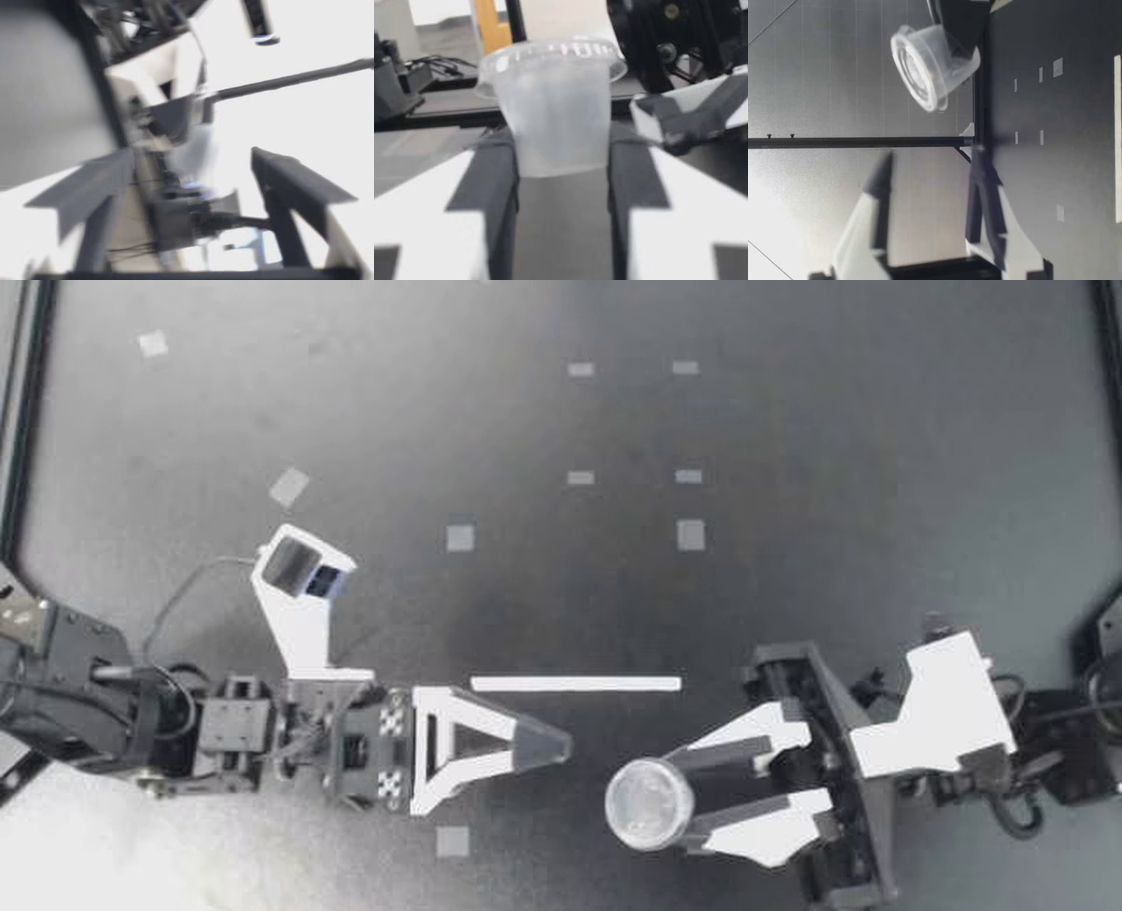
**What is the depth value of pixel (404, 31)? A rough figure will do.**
351 cm

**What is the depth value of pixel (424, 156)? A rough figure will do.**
273 cm

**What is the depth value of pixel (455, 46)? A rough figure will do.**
494 cm

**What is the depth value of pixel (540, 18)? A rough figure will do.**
88 cm

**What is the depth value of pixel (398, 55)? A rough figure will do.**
81 cm

